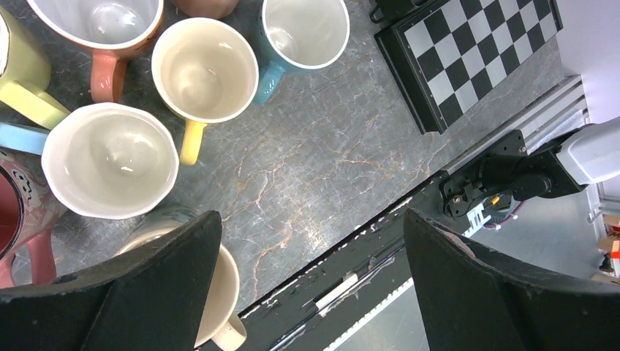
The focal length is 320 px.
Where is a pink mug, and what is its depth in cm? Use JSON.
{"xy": [31, 208], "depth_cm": 20.5}
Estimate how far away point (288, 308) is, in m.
0.409
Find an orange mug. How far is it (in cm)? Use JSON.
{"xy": [110, 27], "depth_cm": 29.6}
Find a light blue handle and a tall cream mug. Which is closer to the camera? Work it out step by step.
Light blue handle: at (22, 138), depth ≈ 20.7 cm
Tall cream mug: at (112, 150), depth ≈ 30.1 cm
Depths: 20.7 < 30.1
Closer: light blue handle
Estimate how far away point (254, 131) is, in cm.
36.9
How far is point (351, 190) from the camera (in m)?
0.430
